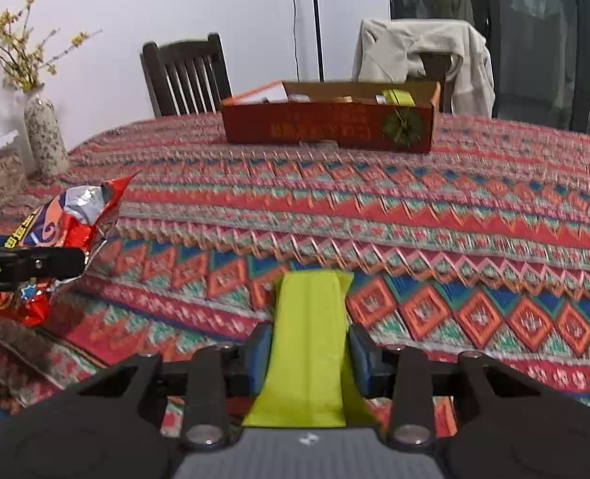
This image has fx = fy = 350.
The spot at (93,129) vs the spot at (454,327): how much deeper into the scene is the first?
60.0cm.
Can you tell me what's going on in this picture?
A black gripper is positioned around a lime-green packet on a table with a colorful patterned cloth, with a red box, a shiny snack bag, a vase of yellow flowers and chairs also in view.
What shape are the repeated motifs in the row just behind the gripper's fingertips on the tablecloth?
They are diamond shapes.
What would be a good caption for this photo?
A gripper reaches for a green packet on a brightly patterned tablecloth.
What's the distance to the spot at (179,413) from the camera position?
16.1cm.
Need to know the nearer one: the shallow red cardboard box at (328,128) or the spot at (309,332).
The spot at (309,332).
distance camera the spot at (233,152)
51.7cm.
